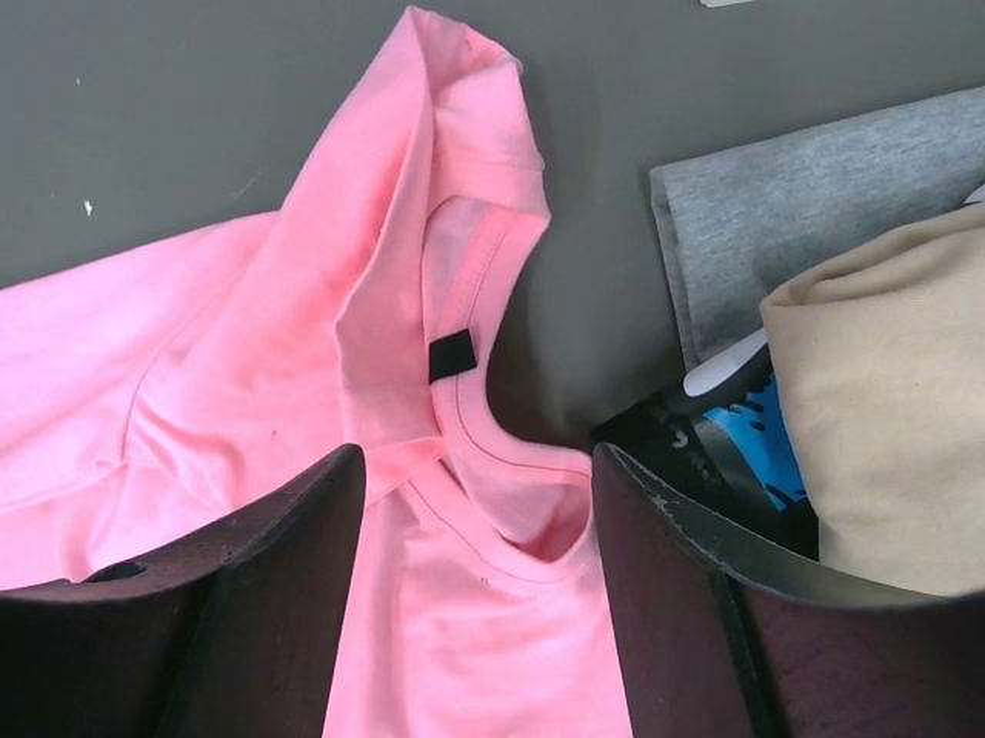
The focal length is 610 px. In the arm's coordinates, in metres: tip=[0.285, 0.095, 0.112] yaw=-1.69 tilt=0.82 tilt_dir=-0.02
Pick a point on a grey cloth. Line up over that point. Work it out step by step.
Grey cloth: pixel (801, 185)
Going straight down, the gripper lands at: (506, 410)
Error right in the image ~ 0.103 m
Error up in the image ~ 0.083 m
Image right, in the arm's axes = (cos(yaw), sin(yaw)) = (cos(-1.69), sin(-1.69)) = (-0.119, -0.993)
Image up, in the arm's axes = (-sin(yaw), cos(yaw)) = (0.993, -0.119)
Move = error right * image right + error up * image up = 0.103 * (-0.119, -0.993) + 0.083 * (0.993, -0.119) = (0.070, -0.112) m
New position = tip + move = (0.285, 0.095) + (0.070, -0.112) = (0.355, -0.017) m
Distance to move = sqrt(0.070**2 + (-0.112)**2) = 0.132 m
Lined up to begin with (within 0.02 m)? 0.132 >= 0.02, so no
